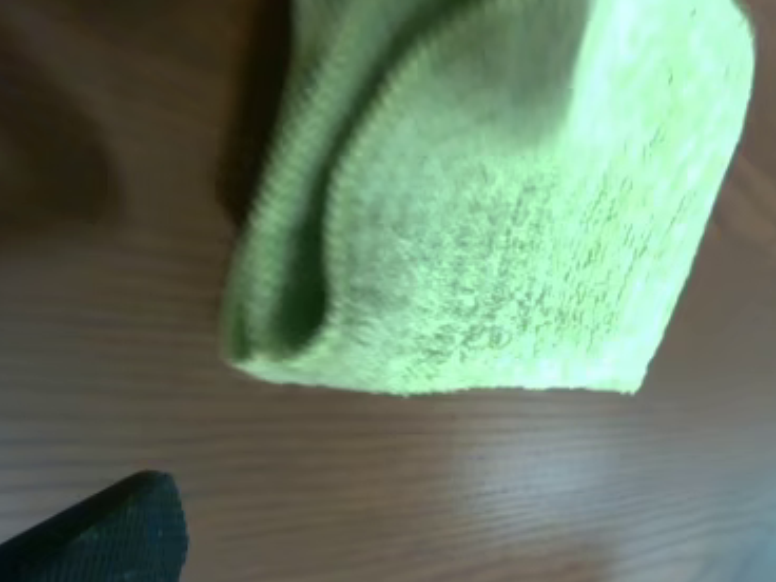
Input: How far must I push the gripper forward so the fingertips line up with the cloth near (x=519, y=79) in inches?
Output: 2.4 inches
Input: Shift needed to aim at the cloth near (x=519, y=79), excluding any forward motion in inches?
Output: right 0.3 inches, then up 1.8 inches
